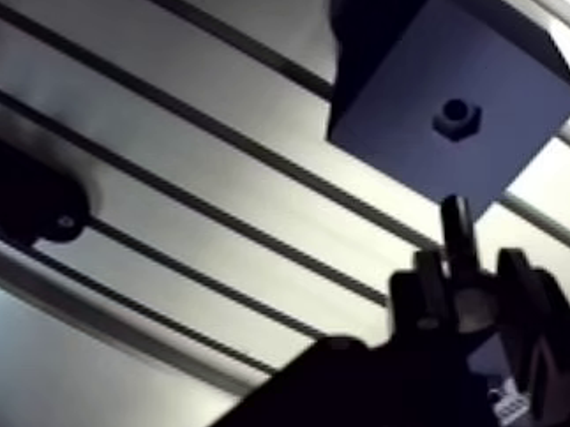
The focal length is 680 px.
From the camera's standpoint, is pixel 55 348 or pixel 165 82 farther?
pixel 55 348

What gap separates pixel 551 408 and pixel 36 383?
44.9 centimetres

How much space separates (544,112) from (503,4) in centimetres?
6.4

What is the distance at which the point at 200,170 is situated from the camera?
368 mm

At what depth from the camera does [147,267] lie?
0.416m

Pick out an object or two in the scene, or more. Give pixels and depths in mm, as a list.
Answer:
- dark blue block (427, 69): 241 mm

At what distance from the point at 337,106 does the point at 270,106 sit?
0.248ft

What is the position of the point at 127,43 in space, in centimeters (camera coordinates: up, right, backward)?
(8.5, -8.0, -32.7)

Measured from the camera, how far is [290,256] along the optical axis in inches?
15.65

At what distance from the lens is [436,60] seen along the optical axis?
239mm

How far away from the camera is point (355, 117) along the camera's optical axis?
0.256 meters

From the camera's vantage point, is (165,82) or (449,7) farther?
(165,82)

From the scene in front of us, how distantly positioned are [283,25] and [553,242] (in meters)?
0.194

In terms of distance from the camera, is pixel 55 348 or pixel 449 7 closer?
pixel 449 7

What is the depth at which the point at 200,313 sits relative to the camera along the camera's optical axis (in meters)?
0.433

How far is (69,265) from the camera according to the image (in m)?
0.424

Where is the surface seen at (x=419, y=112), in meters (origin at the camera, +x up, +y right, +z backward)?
(0.038, 0.050, -0.251)

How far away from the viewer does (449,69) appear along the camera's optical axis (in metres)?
0.240
